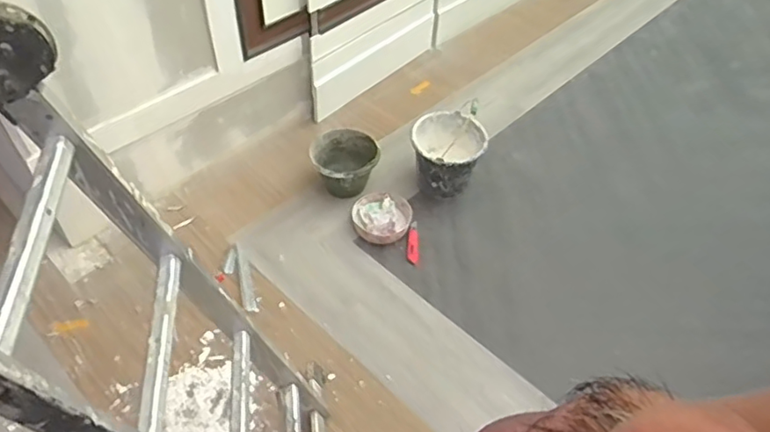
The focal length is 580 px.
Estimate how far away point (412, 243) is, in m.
1.978
